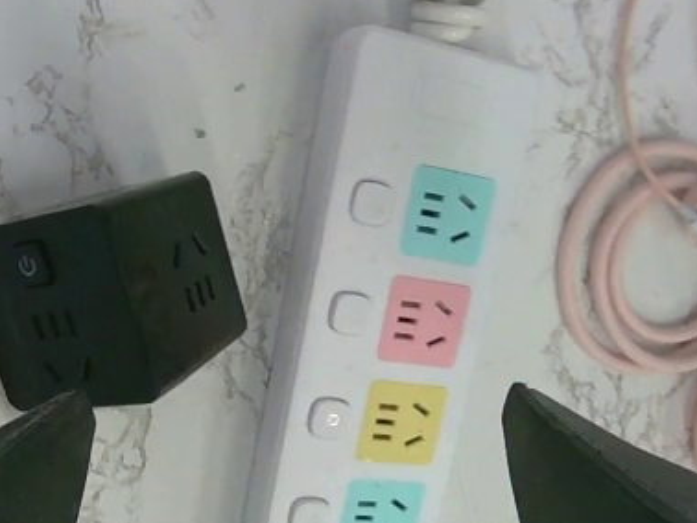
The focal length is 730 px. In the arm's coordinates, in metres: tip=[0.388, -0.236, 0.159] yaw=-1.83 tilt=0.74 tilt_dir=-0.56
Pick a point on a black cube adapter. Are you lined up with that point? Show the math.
Black cube adapter: at (106, 297)
Where the gripper would land if lowered vertically: (225, 327)
Error right in the image ≈ -0.037 m
Error up in the image ≈ 0.016 m
Image right, in the arm's axes = (cos(yaw), sin(yaw)) = (cos(-1.83), sin(-1.83)) = (-0.256, -0.967)
Image up, in the arm's axes = (-sin(yaw), cos(yaw)) = (0.967, -0.256)
Move = error right * image right + error up * image up = -0.037 * (-0.256, -0.967) + 0.016 * (0.967, -0.256) = (0.025, 0.032) m
Target = tip + move = (0.388, -0.236) + (0.025, 0.032) = (0.413, -0.204) m
Distance to move = sqrt(0.025^2 + 0.032^2) = 0.041 m
Lined up (within 0.02 m)? 0.041 >= 0.02, so no
